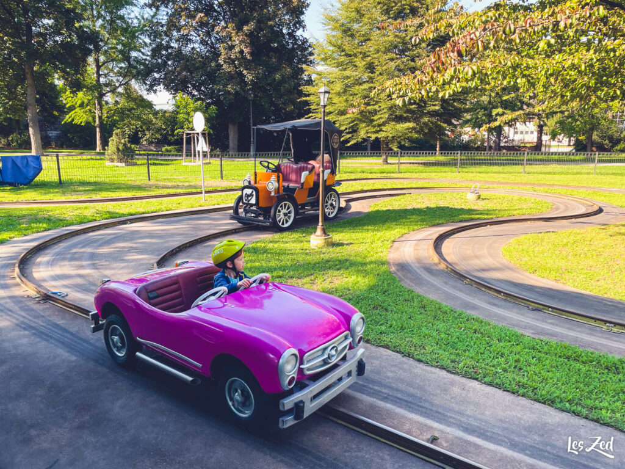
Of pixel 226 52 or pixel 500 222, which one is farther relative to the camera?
pixel 226 52

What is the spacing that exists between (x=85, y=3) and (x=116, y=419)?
42.9 m

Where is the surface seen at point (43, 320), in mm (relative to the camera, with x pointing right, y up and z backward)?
(-3696, -1176, -5836)

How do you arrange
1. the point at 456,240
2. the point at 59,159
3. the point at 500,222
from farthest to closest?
the point at 59,159 > the point at 500,222 > the point at 456,240

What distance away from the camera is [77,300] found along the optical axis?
645 centimetres

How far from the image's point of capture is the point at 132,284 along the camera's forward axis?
4.58 meters

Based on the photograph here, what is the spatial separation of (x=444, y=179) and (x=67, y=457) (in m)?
22.7

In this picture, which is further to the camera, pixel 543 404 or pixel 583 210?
pixel 583 210

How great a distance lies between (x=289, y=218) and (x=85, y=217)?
604 cm

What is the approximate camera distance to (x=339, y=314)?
4070 millimetres

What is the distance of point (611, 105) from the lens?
11.5m

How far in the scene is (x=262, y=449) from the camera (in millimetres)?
3422

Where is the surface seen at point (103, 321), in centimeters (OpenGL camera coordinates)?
(-242, -101, -493)

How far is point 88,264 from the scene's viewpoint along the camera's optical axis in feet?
27.2

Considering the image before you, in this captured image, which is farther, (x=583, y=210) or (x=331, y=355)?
(x=583, y=210)

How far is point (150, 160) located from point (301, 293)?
22.9 metres

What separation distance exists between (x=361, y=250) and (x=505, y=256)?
308 centimetres

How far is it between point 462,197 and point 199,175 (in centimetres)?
1392

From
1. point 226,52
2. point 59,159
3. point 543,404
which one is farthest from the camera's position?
point 226,52

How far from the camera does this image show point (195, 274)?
15.6 ft

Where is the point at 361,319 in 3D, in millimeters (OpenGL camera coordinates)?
(472, -812, -4086)

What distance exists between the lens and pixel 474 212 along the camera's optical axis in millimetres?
14109

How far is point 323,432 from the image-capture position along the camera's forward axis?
3641 mm
